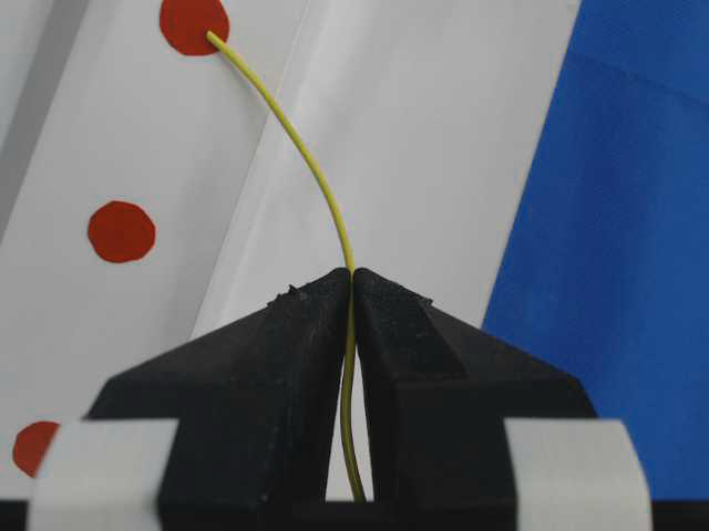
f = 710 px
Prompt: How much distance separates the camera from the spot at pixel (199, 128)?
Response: about 18.7cm

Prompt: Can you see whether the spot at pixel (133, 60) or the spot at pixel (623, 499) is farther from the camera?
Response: the spot at pixel (133, 60)

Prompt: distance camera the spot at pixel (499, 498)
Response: about 6.2cm

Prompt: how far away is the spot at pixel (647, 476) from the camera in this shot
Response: about 23.9cm

